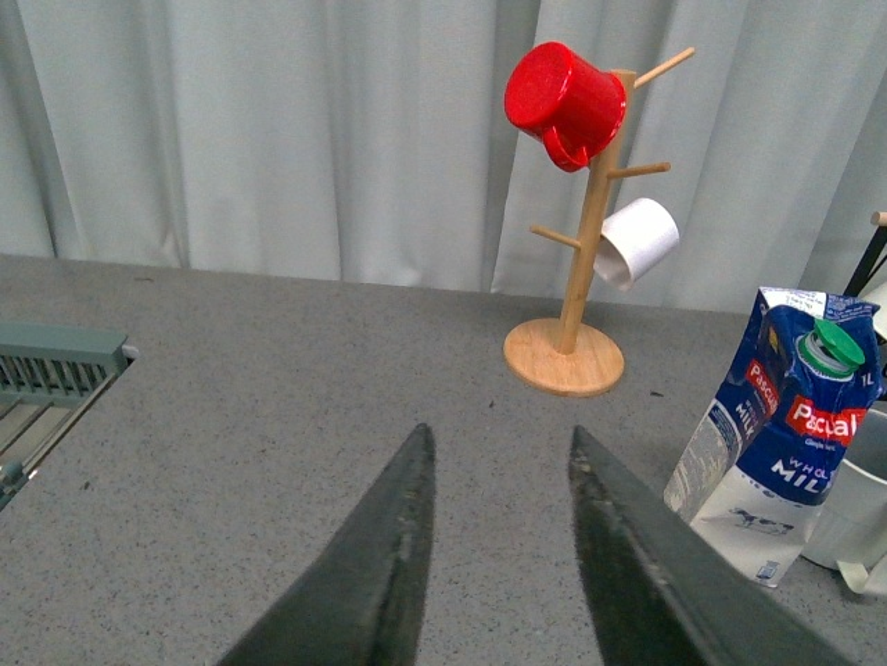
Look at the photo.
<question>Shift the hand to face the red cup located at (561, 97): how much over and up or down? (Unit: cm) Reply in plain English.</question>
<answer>The horizontal and vertical correction to target the red cup located at (561, 97) is 7.6cm to the right and 2.0cm up.</answer>
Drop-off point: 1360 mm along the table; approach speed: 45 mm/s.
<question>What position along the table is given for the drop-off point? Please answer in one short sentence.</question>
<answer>The drop-off point is given as 1360 mm along the table.</answer>
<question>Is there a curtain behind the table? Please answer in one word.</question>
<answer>Yes</answer>
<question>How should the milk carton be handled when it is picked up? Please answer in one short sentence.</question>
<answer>Grasp it gently by its sides and keep it upright, so that it is neither crushed nor spilled.</answer>
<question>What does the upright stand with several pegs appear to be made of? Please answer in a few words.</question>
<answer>Light-coloured wood</answer>
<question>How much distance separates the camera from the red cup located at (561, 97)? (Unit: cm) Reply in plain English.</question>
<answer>Relative to the camera, the red cup located at (561, 97) sits at a depth of 39.7cm.</answer>
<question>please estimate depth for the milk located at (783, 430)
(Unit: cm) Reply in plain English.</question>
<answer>From the lens, the milk located at (783, 430) is about 30.7cm away.</answer>
